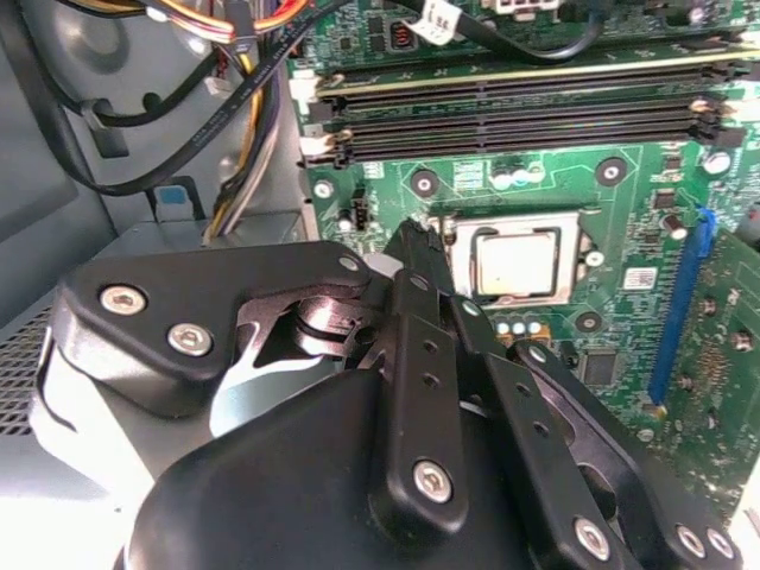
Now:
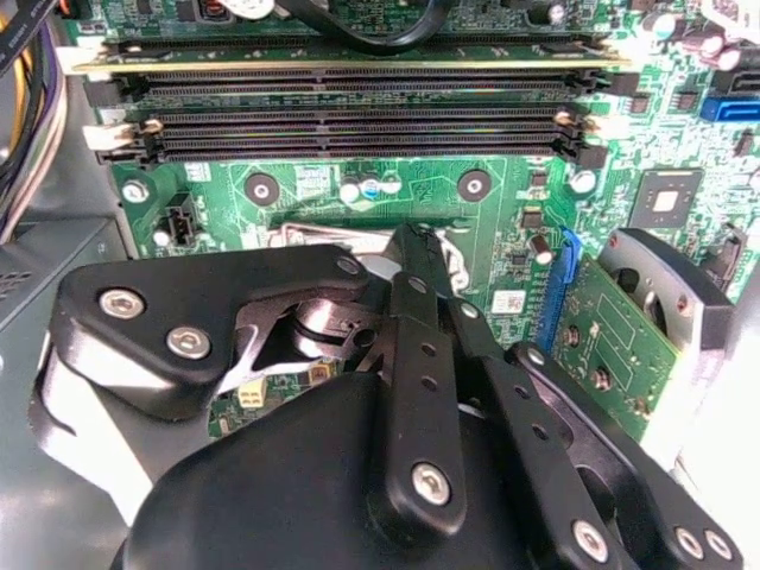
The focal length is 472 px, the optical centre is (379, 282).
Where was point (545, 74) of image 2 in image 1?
[682, 68]
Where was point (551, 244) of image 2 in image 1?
[684, 222]
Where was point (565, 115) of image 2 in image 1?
[702, 103]
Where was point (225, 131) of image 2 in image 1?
[399, 136]
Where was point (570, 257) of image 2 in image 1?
[705, 232]
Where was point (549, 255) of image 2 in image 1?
[683, 232]
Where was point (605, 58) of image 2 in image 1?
[742, 50]
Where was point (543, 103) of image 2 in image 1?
[678, 94]
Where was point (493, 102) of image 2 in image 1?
[631, 97]
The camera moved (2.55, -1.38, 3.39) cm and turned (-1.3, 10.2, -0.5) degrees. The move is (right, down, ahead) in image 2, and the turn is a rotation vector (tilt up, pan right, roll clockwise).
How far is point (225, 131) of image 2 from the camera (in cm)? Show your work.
Match in image 1: (399, 136)
Lens distortion: small
Corrected for the turn = (399, 136) rotated by (1.3, -10.2, 0.5) degrees = (316, 123)
Shift in x = 316 - 225 = 91 px
Pixels from centre = 316 - 379 = -63 px
Depth = (focal length * move right - pixels from centre * move ahead) / shift = (472 * 2.55 - (-63) * 3.39) / 91 = (1203.6 - (-213.57)) / 91 = 1417.17 / 91 = 15.6 cm
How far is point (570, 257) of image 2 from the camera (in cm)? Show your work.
Match in image 1: (705, 232)
Lens distortion: small
Corrected for the turn = (705, 232) rotated by (1.3, -10.2, 0.5) degrees = (594, 229)
Shift in y = 229 - 257 = -28 px
Pixels from centre = 229 - 282 = -53 px
Depth = (focal length * move down - pixels from centre * move ahead) / shift = (472 * (-1.38) - (-53) * 3.39) / (-28) = (-651.36 - (-179.67)) / (-28) = -471.69 / (-28) = 16.8 cm
